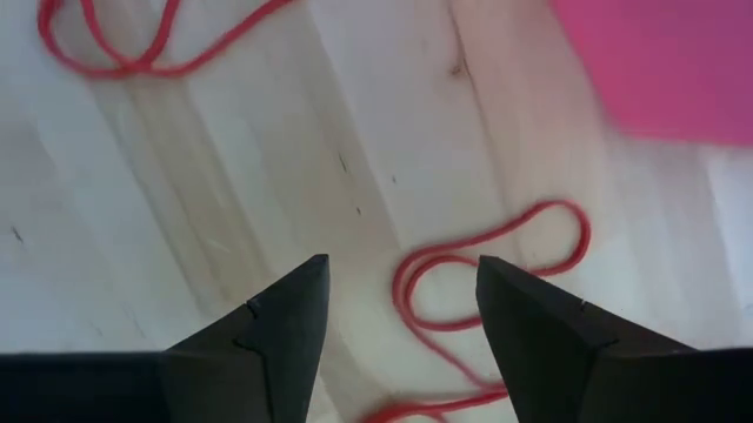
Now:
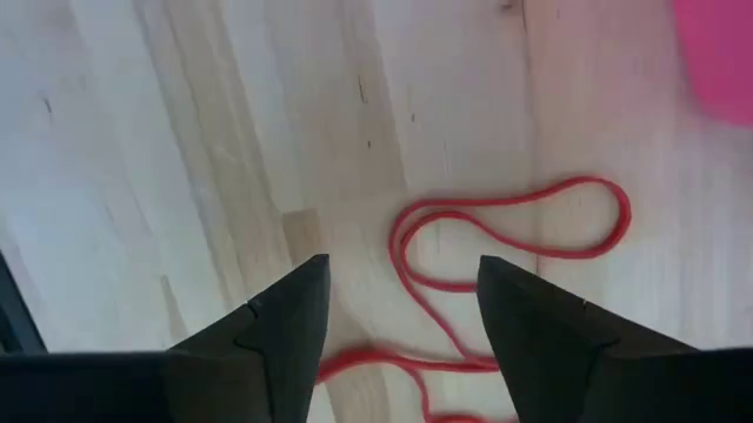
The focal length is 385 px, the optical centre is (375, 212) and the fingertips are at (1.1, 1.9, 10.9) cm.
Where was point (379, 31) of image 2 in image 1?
[350, 108]
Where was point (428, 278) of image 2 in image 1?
[435, 323]
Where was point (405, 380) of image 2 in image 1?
out of view
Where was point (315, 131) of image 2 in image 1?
[306, 207]
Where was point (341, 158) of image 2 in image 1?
[335, 227]
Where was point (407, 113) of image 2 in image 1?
[388, 176]
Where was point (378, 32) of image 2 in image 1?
[349, 109]
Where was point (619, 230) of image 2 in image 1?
[583, 243]
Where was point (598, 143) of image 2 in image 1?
[552, 172]
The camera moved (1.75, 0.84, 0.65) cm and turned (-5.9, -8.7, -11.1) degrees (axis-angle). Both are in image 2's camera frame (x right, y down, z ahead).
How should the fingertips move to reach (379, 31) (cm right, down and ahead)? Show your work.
Same point in image 1: (350, 108)
Lens distortion: small
With the camera's turn undone = (350, 108) rotated by (5.9, 8.7, 11.1) degrees = (434, 66)
Parallax in x = 434 - 379 = 55 px
Pixels from centre = 434 - 375 = 59 px
Depth = (focal length · move right - pixels from centre · move ahead) / parallax = (385 · 1.75 - 59 · 0.65) / 55 = (673.75 - 38.35) / 55 = 635.4 / 55 = 11.6 cm
Right of the camera = (x - centre x) · depth / focal length = (379 - 375) · 11.6 / 385 = 0.1 cm
Down from the camera = (y - centre y) · depth / focal length = (31 - 212) · 11.6 / 385 = -5.5 cm
Offset = (right, down, depth) - fingertips = (0.1, -5.5, 11.6) - (1.1, 1.9, 10.9) = (-1.0, -7.4, 0.7) cm
Is that point where the fingertips would close? no
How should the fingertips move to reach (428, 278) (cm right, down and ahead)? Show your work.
Same point in image 1: (435, 323)
Lens distortion: small
With the camera's turn undone = (435, 323) rotated by (5.9, 8.7, 11.1) degrees = (475, 299)
Parallax in x = 475 - 428 = 47 px
Pixels from centre = 475 - 375 = 100 px
Depth = (focal length · move right - pixels from centre · move ahead) / parallax = (385 · 1.75 - 100 · 0.65) / 47 = (673.75 - 65) / 47 = 608.75 / 47 = 13.0 cm
Right of the camera = (x - centre x) · depth / focal length = (428 - 375) · 13.0 / 385 = 1.8 cm
Down from the camera = (y - centre y) · depth / focal length = (278 - 212) · 13.0 / 385 = 2.2 cm
Offset = (right, down, depth) - fingertips = (1.8, 2.2, 13.0) - (1.1, 1.9, 10.9) = (0.7, 0.3, 2.1) cm
Is that point where the fingertips would close? no
